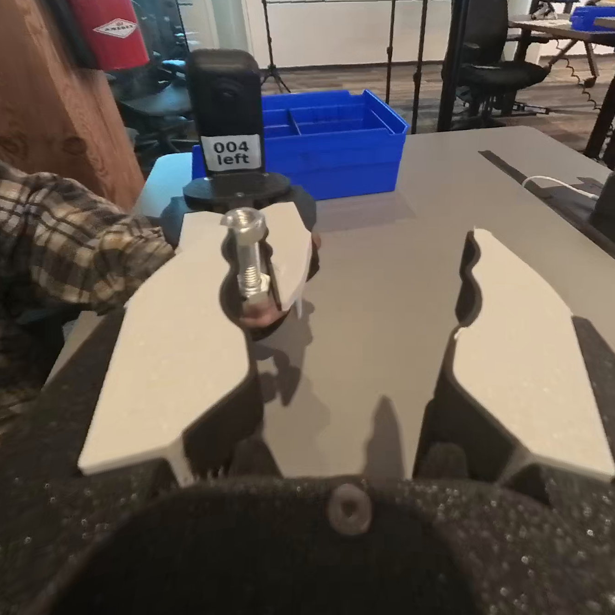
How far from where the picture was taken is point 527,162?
0.58 meters

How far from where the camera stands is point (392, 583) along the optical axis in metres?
0.05

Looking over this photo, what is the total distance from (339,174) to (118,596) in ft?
1.65

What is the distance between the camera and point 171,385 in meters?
0.08

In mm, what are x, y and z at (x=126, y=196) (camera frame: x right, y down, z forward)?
(-371, -240, 799)

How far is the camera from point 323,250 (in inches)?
17.60

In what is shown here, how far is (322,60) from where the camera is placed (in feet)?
14.08

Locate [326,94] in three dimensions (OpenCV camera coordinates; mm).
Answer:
(34, -372, 595)

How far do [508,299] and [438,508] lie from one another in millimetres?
56

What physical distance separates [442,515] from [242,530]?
2.6 centimetres

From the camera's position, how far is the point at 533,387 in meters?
0.07

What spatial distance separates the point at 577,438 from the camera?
6.1cm

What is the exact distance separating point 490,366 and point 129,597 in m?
0.06

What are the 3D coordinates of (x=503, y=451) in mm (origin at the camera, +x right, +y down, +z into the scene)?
(34, 24, 64)

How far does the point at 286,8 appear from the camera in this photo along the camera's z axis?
389.4 cm

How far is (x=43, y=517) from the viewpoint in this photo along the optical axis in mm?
61

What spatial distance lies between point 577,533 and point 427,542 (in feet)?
0.06
